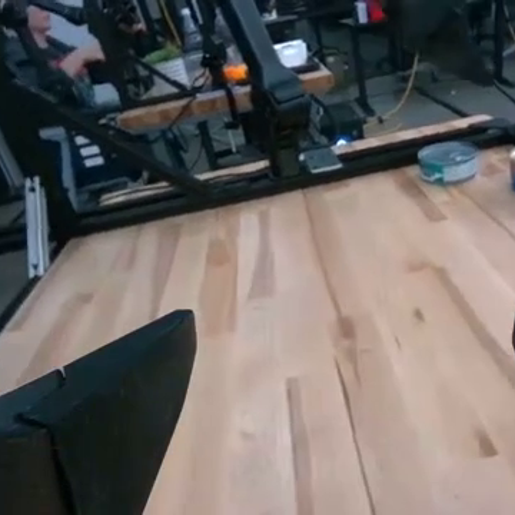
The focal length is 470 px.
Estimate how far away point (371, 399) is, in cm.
35.3
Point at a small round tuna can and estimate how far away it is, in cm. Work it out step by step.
Position in the image: (447, 158)
Edges: (419, 163), (477, 163)
Span in the image = 477 - 419 = 58 px
Real span ~ 7.9 cm
Distance = focal length * real span / span in the image = 470 * 7.9 / 58 = 64.0 cm
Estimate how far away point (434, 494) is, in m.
0.28
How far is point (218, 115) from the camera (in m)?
1.67
